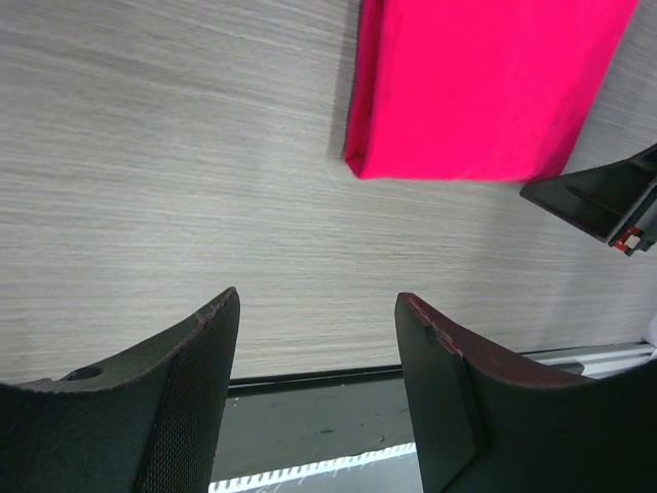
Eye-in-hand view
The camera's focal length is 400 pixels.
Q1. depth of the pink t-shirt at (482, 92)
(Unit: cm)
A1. 30.4 cm

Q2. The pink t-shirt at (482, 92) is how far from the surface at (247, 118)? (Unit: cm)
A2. 17.9 cm

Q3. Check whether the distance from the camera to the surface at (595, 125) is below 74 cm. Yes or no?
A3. yes

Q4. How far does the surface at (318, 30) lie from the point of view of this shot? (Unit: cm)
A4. 25.1 cm

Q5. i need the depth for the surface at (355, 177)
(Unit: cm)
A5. 28.6 cm

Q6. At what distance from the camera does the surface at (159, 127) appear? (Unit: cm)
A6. 23.9 cm

